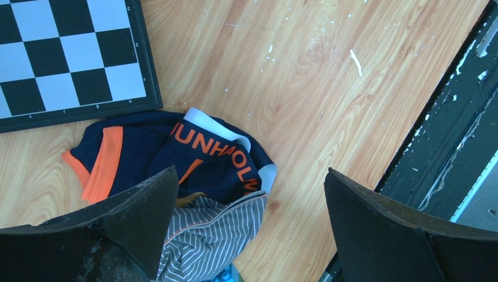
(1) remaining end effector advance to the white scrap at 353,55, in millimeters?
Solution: 196
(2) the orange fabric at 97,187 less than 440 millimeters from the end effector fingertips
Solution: yes
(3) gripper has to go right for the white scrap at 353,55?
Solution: yes
